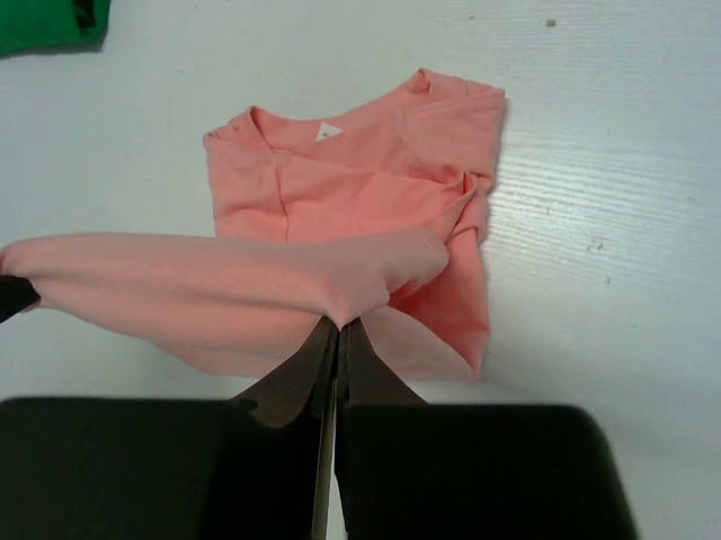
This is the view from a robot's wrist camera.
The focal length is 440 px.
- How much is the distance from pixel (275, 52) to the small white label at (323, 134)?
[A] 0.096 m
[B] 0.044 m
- [A]
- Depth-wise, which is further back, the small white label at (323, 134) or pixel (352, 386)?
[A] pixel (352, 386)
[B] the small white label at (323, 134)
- [B]
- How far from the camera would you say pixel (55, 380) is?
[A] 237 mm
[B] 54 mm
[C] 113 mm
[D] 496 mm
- [D]
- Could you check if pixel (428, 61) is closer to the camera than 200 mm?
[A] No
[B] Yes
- [A]
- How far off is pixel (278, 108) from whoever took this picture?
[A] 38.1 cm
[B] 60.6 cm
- [A]
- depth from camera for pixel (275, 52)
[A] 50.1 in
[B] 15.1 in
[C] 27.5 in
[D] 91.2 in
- [B]
